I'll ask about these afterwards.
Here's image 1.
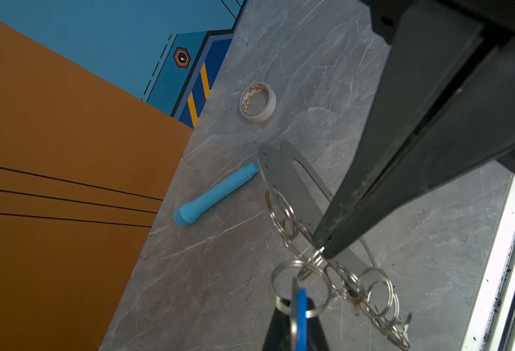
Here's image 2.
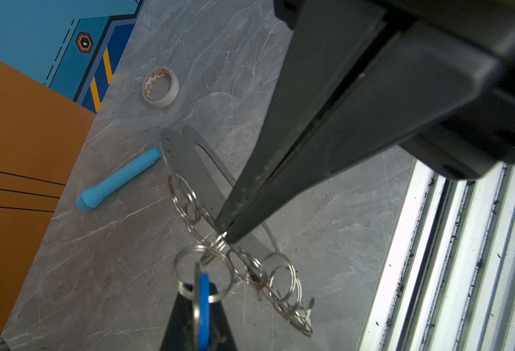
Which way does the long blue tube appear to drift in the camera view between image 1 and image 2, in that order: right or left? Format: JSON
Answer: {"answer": "left"}
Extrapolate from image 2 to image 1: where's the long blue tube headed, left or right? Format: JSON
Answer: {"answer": "right"}
